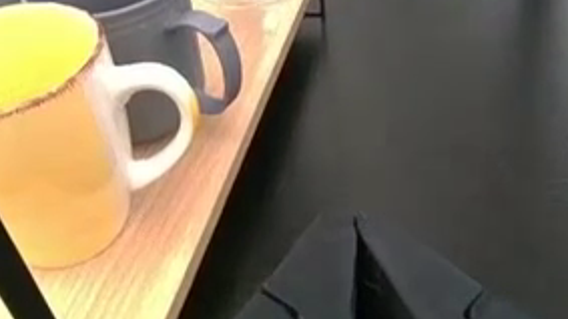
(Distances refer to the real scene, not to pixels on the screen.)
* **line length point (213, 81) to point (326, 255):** 27.9 cm.
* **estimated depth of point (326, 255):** 8.5 cm.
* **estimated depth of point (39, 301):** 18.2 cm.
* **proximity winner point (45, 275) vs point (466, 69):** Point (45, 275).
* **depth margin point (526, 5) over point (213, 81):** 17.4 cm.
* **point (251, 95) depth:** 39.4 cm.
